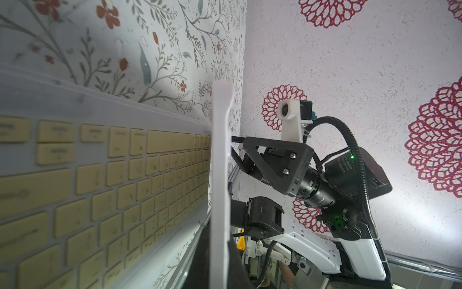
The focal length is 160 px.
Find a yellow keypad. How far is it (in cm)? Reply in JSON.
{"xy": [117, 149], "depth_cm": 11.1}
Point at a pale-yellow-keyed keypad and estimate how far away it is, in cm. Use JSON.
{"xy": [80, 245], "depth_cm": 9.3}
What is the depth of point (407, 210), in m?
0.569
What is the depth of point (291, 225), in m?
0.390
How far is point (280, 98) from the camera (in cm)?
63.4
